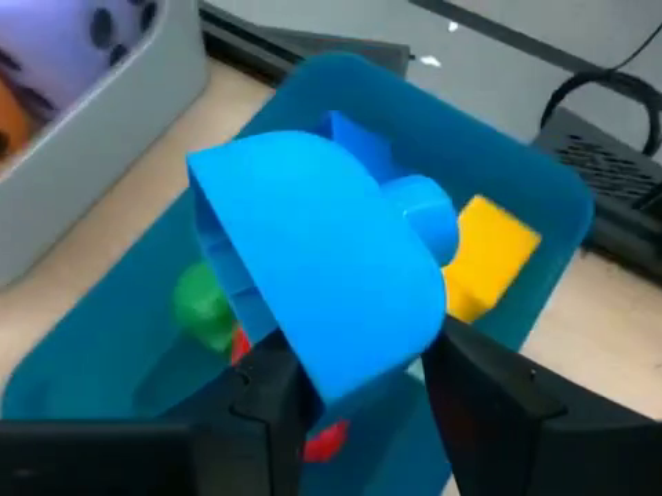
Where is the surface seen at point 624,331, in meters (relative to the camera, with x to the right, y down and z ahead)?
(0.138, 0.039, 0.212)

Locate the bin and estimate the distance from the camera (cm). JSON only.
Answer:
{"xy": [527, 193], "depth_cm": 18.4}

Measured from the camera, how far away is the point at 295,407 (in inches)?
3.00

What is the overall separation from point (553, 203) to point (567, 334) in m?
0.07

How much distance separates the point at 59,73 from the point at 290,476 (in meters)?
0.20

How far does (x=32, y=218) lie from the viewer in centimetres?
19.9

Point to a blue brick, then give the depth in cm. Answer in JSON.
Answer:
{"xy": [319, 280], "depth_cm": 7.8}

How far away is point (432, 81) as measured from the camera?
4.432 ft

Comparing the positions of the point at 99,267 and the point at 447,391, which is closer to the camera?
the point at 447,391

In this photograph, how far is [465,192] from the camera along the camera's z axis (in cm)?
20.3

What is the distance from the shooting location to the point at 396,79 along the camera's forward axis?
18.9 cm

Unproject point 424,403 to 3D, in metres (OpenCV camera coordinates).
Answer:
(0.040, 0.068, 0.194)

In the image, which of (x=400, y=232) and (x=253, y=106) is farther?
(x=253, y=106)

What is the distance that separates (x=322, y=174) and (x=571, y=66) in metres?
1.59

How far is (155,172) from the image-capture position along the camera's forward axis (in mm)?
241

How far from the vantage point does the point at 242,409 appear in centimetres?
6.0

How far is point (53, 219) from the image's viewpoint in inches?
8.30

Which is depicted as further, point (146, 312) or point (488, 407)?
point (146, 312)

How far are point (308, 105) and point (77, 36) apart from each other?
103 millimetres
